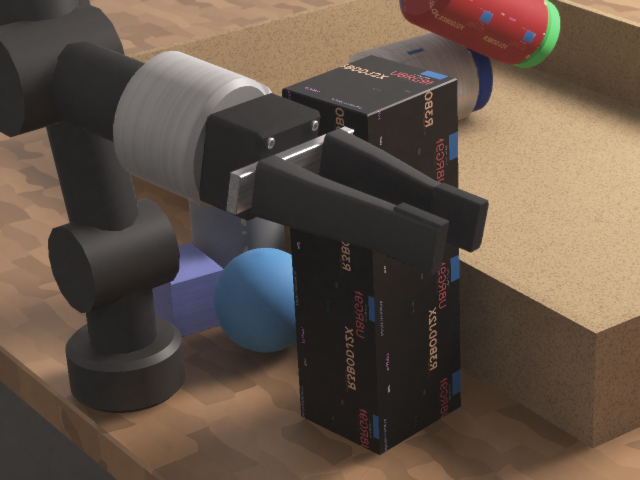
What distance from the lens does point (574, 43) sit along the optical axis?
57.39 inches

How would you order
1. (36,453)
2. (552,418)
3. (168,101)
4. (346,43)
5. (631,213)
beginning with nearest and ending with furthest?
(168,101), (552,418), (631,213), (346,43), (36,453)

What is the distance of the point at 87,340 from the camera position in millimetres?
1013

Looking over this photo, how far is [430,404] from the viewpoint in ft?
3.17

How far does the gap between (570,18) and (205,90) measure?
758mm

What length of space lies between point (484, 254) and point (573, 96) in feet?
1.07

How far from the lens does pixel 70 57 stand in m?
0.81

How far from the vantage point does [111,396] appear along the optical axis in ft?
3.25

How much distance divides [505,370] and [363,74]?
0.684 feet

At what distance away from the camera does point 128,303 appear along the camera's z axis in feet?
3.23

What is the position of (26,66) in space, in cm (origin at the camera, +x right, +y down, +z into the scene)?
(-14.2, -8.4, 79.9)

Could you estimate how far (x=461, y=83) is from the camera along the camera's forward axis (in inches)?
53.34

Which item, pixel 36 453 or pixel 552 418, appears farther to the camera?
pixel 36 453

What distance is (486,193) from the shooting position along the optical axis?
1.26 m

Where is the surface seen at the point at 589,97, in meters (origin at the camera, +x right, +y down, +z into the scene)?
(0.236, -0.125, 1.440)

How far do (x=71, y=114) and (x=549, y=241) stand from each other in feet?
1.56

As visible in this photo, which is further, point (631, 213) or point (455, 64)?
point (455, 64)

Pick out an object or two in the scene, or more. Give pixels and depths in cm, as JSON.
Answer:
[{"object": "box", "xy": [368, 298], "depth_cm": 90.4}]
